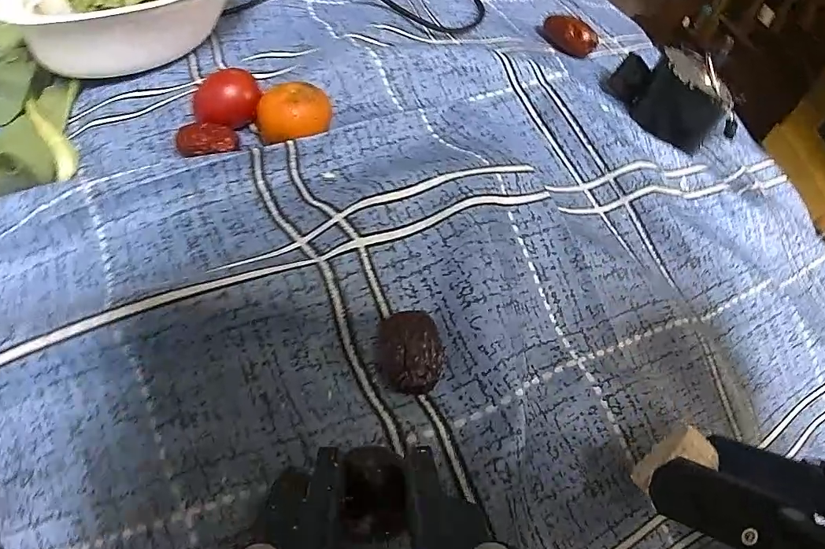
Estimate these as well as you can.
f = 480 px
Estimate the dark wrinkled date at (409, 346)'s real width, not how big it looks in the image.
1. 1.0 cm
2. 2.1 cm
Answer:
2.
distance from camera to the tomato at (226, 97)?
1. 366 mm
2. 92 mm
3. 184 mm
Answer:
3.
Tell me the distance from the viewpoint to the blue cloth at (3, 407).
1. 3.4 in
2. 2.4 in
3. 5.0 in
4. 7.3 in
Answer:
3.
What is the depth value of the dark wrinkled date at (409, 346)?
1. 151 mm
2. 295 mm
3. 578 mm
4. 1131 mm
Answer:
1.
